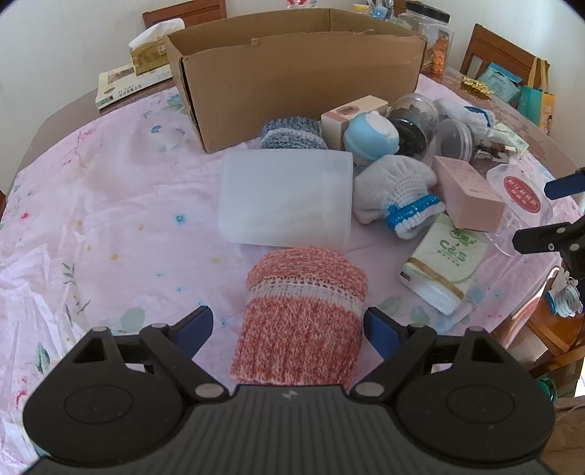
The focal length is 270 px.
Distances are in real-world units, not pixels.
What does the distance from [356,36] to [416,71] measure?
120 mm

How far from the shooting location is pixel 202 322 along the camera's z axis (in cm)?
12.6

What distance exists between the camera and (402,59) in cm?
24.8

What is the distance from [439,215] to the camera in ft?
0.604

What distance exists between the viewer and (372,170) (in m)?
0.188

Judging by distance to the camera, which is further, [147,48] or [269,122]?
[147,48]

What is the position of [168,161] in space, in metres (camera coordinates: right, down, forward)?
(-0.128, -0.089, 0.257)

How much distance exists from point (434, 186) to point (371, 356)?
0.499 ft

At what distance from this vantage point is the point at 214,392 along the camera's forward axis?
59 mm

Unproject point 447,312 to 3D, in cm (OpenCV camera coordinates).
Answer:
(10.4, 4.4, 15.5)

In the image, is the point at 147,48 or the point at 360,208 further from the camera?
the point at 147,48

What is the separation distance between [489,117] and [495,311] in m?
0.231

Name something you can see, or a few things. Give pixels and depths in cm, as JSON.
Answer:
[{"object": "frosted plastic box", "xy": [287, 199], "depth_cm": 16.1}, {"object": "pink floral tablecloth", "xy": [110, 205], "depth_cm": 22.3}, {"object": "pink-and-white knitted roll", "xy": [302, 314], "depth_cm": 13.0}]

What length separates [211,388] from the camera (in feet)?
0.198

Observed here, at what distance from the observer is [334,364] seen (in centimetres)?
12.0

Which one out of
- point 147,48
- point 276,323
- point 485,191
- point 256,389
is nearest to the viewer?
point 256,389

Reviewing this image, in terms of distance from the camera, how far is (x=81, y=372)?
0.054m

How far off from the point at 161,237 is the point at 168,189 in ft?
0.179
